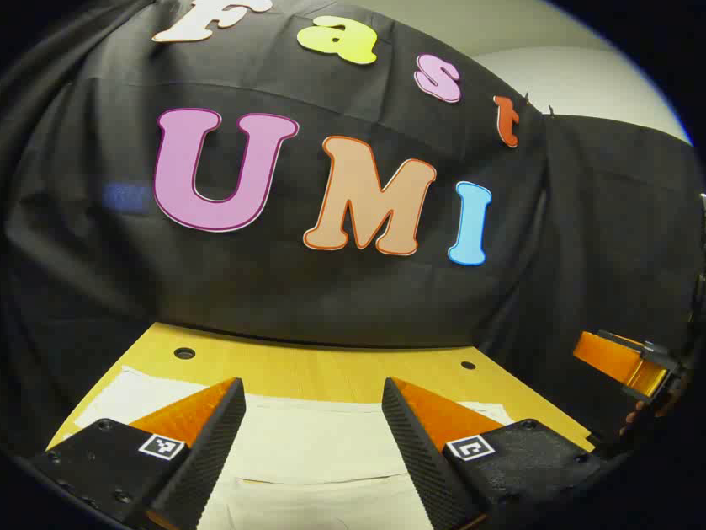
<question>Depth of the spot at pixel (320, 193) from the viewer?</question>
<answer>56.4 cm</answer>
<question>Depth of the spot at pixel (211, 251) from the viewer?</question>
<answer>53.1 cm</answer>
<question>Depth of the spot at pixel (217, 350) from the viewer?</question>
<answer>56.8 cm</answer>
